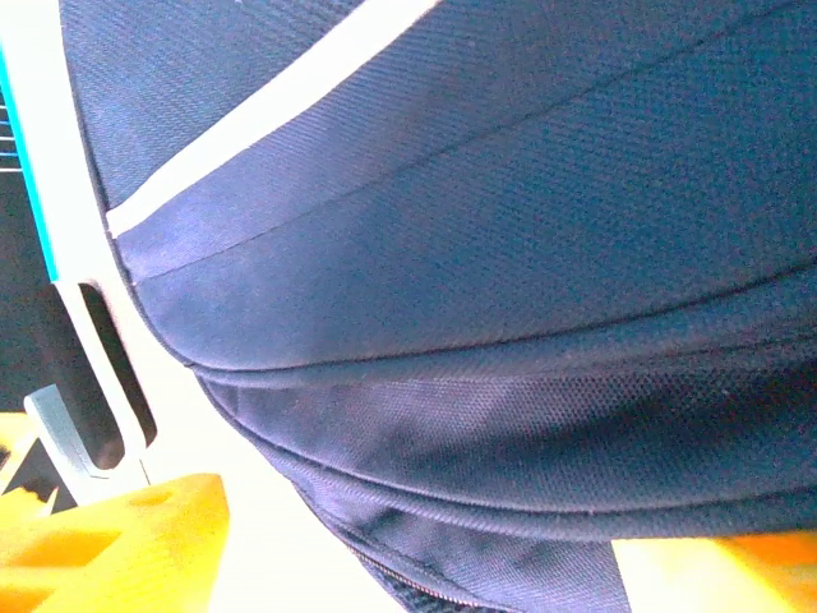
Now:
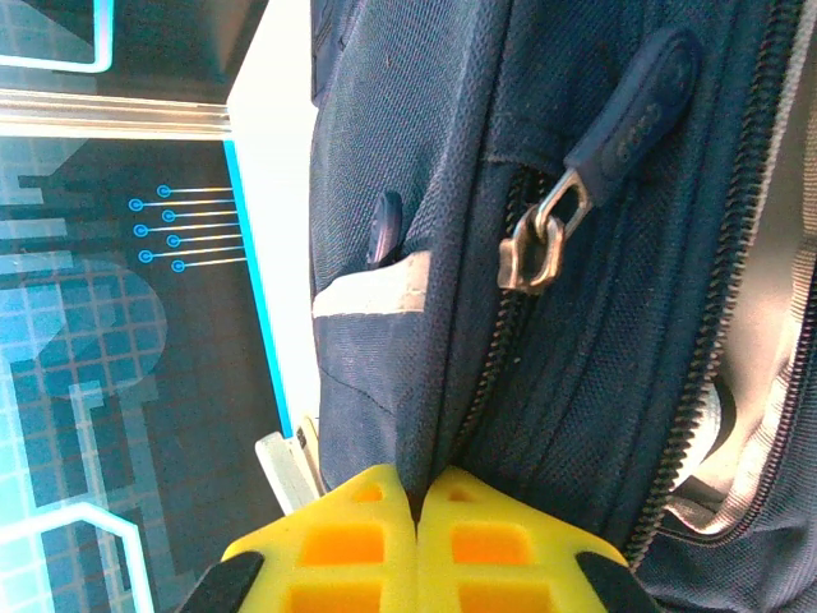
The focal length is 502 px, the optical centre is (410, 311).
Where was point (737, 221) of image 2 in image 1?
moved
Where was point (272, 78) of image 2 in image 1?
out of view
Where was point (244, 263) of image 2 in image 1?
[18, 175]
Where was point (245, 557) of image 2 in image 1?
on the gripper
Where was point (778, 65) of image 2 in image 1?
moved
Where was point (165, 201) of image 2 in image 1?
out of view
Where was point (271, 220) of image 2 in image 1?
[46, 115]
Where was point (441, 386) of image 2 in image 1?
moved
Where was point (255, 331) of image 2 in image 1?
[37, 262]
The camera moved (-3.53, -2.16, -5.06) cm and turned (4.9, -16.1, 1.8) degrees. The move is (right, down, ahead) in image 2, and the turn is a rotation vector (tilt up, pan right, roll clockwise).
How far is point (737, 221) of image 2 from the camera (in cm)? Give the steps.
Match in image 1: it moved, so can't triangulate
Depth by eye ~ 6.9 cm
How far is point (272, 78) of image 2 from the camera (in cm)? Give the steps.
Match in image 1: out of view, so can't triangulate
Depth by eye ~ 54.2 cm
